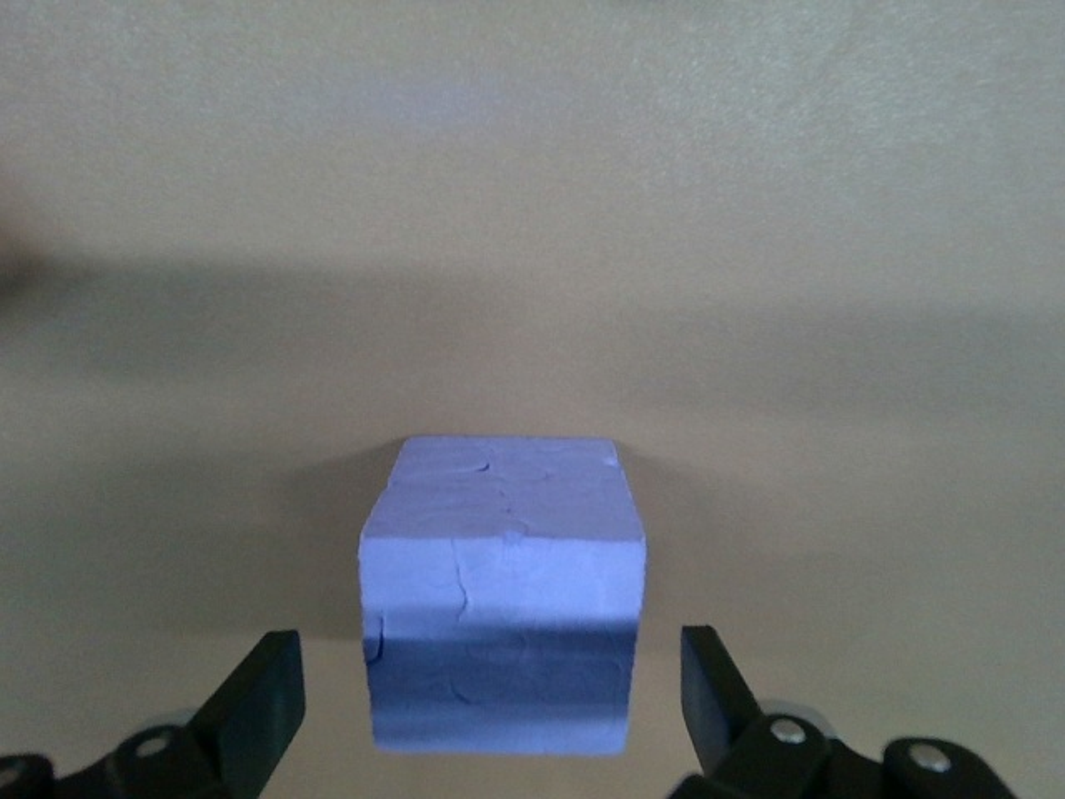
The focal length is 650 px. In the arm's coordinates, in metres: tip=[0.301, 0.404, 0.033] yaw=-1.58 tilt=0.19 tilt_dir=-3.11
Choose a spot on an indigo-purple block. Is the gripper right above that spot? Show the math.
Indigo-purple block: pixel (505, 548)
Where the gripper would land: (494, 636)
Gap right in the image ≈ 0.005 m
Gap up in the image ≈ 0.040 m
Image right, in the arm's axes = (cos(yaw), sin(yaw)) = (cos(-1.58), sin(-1.58)) = (-0.009, -1.000)
Image up, in the arm's axes = (-sin(yaw), cos(yaw)) = (1.000, -0.009)
Move = gap right × image right + gap up × image up = 0.005 × (-0.009, -1.000) + 0.040 × (1.000, -0.009) = (0.040, -0.005) m
New position = tip + move = (0.301, 0.404) + (0.040, -0.005) = (0.341, 0.399) m
Distance to move = √(0.040² + (-0.005)²) = 0.040 m
Lined up (within 0.02 m)? 0.040 ≥ 0.02, so no
